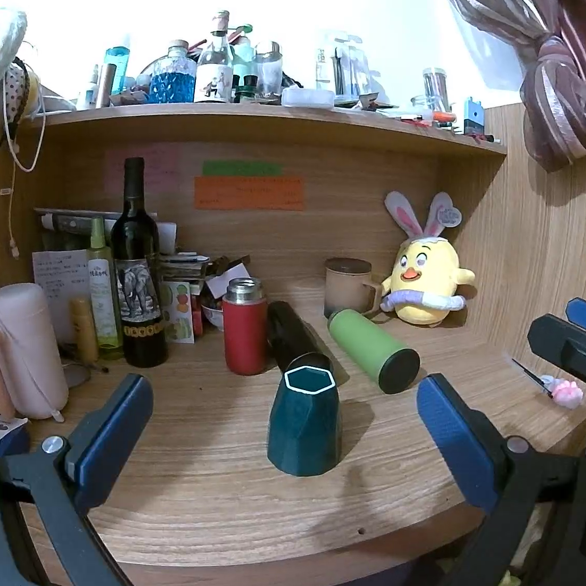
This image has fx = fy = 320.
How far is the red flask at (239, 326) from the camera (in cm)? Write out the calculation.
Real size: about 5.7 cm
Edge pixels: (223, 327), (266, 325)
Size in the image = sqrt((266 - 223)^2 + (327 - 325)^2) = 43 px
Depth = focal length * real size / size in the image = 320 * 5.7 / 43 = 42.4 cm
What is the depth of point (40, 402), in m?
0.263
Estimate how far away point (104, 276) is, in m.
0.404
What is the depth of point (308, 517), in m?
0.211
